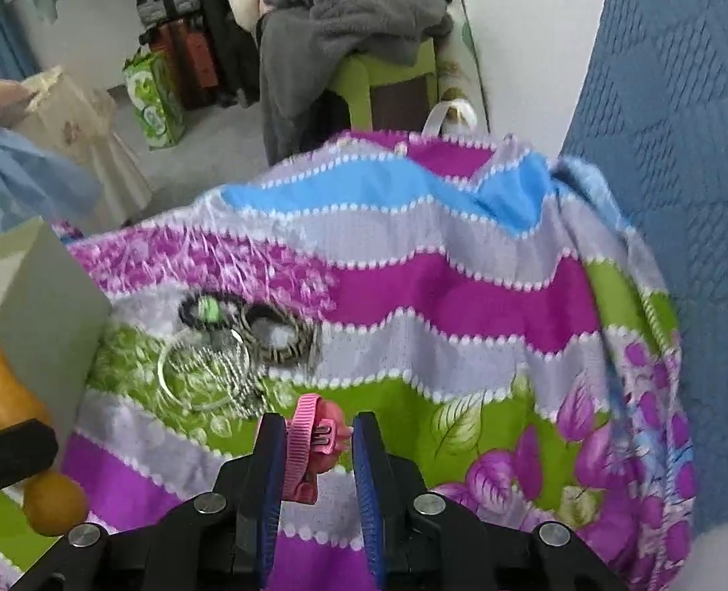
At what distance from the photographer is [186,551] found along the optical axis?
2.33 inches

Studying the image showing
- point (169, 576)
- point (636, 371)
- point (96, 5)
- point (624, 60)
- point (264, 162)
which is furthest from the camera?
point (96, 5)

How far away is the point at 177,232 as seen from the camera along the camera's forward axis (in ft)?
1.12

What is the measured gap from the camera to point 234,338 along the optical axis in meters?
0.29

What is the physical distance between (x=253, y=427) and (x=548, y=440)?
19.0 centimetres

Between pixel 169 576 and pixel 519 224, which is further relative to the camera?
pixel 519 224

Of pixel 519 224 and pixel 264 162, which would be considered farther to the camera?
pixel 264 162

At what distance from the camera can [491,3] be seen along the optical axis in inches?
23.44

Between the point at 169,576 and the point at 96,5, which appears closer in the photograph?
the point at 169,576

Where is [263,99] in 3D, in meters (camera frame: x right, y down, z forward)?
(-0.215, -0.445, 0.839)

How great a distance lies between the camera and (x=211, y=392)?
0.874 feet

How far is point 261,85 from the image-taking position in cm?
82.1

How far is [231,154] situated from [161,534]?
139.4 centimetres

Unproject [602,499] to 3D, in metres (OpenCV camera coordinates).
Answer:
(0.146, 0.117, 0.194)

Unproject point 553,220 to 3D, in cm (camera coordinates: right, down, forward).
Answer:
(15.0, -5.9, 29.7)

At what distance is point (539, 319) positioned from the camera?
0.29 meters

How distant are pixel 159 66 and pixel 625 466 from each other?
1.63 metres

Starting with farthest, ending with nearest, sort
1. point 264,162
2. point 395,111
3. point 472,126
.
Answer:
point 264,162 → point 395,111 → point 472,126

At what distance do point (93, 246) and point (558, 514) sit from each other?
43.6cm

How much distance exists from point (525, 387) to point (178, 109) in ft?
5.27

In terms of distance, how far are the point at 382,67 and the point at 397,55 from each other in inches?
1.47

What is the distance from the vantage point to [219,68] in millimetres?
1432

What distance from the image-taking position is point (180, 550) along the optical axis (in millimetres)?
59
